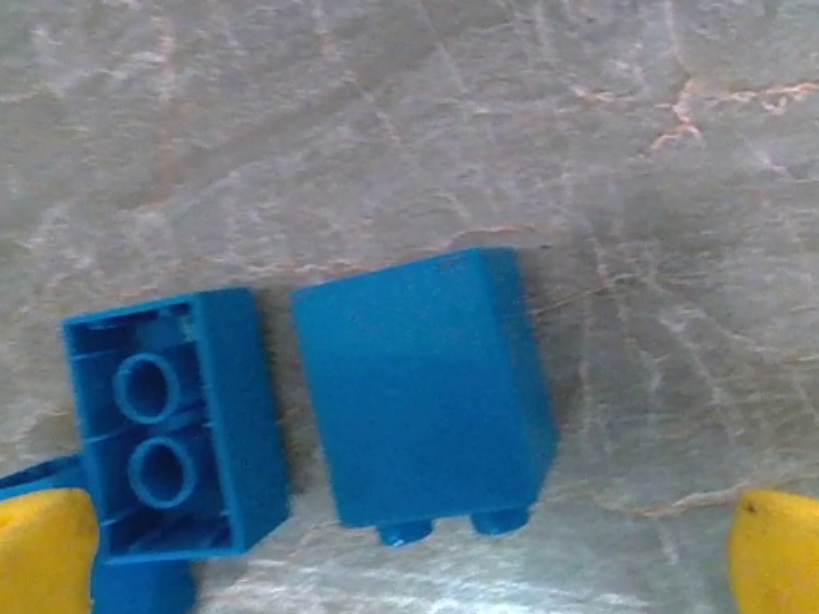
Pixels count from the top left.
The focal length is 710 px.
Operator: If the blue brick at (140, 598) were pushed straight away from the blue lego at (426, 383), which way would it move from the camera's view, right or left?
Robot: left
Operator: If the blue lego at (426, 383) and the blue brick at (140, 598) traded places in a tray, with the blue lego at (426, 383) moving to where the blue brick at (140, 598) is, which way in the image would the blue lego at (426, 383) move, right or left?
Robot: left
